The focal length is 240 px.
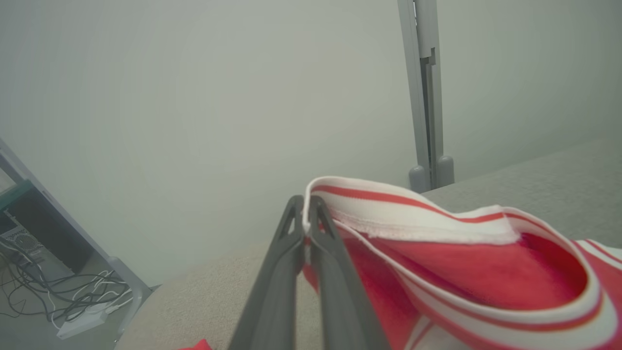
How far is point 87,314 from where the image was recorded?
922 millimetres

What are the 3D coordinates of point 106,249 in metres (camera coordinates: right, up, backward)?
(-0.629, -0.194, -0.711)

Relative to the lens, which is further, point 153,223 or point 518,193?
point 153,223

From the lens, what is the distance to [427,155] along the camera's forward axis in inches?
23.61

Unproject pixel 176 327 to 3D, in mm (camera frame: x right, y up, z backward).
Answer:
(-155, -162, -268)

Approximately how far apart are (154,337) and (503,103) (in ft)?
2.530

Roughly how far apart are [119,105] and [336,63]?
472 millimetres

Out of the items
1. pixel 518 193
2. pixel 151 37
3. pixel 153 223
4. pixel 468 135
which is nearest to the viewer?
pixel 518 193

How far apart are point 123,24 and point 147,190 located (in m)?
0.371

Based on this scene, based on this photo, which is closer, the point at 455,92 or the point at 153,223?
the point at 455,92

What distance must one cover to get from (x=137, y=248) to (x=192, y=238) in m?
0.179

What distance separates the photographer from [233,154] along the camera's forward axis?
57.1cm

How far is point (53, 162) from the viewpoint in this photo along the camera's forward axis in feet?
1.832

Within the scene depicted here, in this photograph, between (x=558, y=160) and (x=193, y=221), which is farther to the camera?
(x=193, y=221)

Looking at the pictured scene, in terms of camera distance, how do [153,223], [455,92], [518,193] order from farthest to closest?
[153,223], [455,92], [518,193]

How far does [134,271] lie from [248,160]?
0.577 meters

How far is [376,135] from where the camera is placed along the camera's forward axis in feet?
1.840

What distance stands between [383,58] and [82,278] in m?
1.655

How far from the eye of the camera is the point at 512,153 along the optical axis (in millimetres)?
600

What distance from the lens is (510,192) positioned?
10.71 inches

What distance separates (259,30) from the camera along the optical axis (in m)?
0.449

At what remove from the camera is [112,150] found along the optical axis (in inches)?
21.75

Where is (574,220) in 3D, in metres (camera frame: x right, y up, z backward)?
(0.246, -0.032, -0.212)
